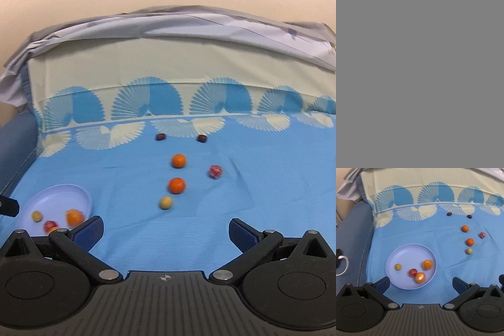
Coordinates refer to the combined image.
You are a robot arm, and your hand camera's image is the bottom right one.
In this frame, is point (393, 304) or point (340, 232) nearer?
point (393, 304)

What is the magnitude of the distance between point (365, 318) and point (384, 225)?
58.9cm

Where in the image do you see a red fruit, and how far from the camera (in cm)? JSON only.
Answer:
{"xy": [412, 272], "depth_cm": 33.4}

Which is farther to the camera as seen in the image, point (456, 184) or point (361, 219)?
point (456, 184)

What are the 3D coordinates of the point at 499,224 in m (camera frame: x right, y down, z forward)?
(0.537, -0.190, 0.467)

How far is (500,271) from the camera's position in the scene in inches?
11.80

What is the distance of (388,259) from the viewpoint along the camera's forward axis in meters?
0.376

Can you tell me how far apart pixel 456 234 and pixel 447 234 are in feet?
0.150

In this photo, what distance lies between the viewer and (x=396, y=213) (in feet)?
1.981

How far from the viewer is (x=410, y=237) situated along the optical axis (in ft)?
1.564

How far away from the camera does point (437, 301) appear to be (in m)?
0.285

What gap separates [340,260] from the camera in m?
0.250

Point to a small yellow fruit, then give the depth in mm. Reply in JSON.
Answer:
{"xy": [397, 267], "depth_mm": 359}

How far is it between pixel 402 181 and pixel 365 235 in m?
0.405

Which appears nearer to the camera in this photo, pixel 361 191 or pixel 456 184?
pixel 361 191

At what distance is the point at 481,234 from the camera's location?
41.5 cm

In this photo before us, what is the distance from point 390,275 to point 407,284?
7.3cm

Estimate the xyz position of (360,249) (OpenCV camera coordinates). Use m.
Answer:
(-0.270, -0.013, 0.378)

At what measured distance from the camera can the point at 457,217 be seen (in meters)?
0.533

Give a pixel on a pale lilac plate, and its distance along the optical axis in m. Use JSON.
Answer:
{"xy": [404, 252], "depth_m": 0.411}
